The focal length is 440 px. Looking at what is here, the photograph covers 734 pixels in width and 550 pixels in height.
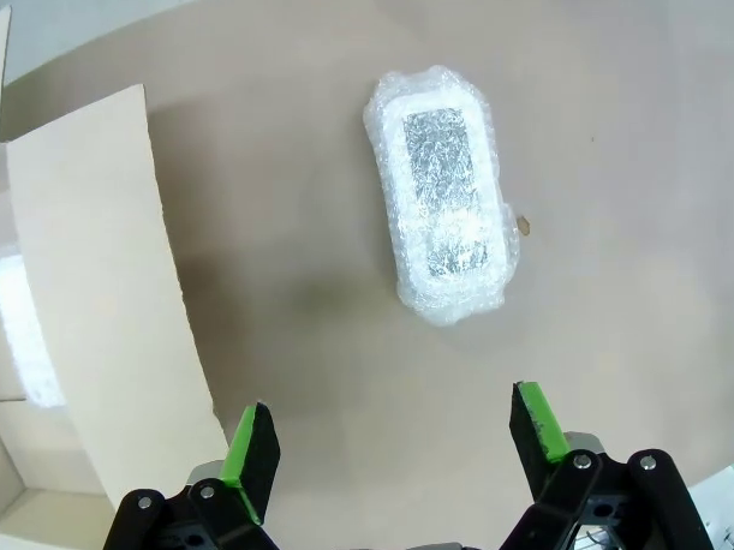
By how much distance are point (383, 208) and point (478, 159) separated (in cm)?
8.6

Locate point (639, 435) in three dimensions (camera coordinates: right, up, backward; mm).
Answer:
(286, -168, -371)

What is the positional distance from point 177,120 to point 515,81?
276mm

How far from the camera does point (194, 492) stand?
3.60 inches

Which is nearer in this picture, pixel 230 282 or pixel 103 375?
pixel 103 375

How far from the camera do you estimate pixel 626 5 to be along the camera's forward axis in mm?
297

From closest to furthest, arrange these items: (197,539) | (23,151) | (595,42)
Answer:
(197,539), (23,151), (595,42)

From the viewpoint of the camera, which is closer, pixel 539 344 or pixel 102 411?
pixel 102 411

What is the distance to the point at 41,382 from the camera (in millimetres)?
297

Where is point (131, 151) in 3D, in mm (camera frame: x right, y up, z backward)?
(-134, 70, -216)

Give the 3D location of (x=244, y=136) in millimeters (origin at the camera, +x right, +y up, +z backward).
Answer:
(-96, 108, -319)

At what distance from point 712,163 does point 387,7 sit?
0.343m

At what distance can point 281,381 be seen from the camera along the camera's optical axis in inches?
13.92

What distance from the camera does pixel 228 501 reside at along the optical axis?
0.292 feet

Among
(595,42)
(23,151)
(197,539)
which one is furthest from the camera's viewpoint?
(595,42)

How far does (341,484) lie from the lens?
0.373 meters

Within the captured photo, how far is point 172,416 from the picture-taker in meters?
0.244

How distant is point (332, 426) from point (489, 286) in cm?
18.3

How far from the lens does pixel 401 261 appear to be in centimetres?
29.6

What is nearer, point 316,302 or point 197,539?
point 197,539

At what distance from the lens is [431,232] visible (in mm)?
283

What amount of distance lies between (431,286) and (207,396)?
16.1cm

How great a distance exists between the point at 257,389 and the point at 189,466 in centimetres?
11.0
